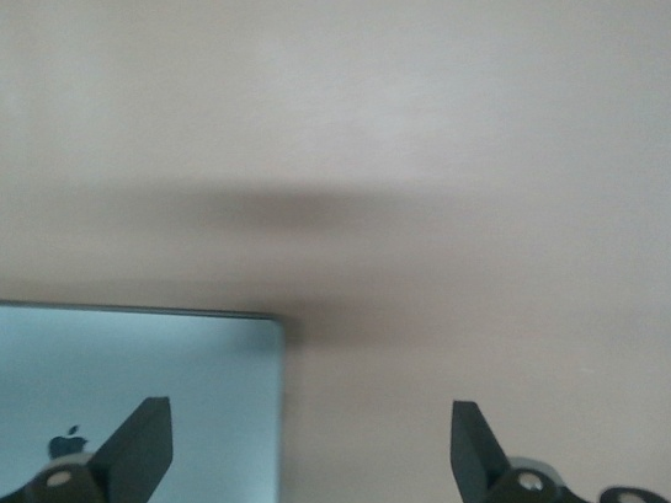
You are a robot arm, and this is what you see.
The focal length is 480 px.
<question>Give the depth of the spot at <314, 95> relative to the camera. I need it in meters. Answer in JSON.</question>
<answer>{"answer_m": 0.315}</answer>
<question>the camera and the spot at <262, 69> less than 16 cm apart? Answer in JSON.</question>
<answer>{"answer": false}</answer>
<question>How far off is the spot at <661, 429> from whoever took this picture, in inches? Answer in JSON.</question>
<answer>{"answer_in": 14.2}</answer>
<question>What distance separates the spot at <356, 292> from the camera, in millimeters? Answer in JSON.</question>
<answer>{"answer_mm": 341}</answer>
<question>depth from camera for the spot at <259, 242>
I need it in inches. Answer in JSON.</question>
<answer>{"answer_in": 13.2}</answer>
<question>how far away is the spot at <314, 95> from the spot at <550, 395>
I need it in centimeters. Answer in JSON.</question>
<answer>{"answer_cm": 27.9}</answer>
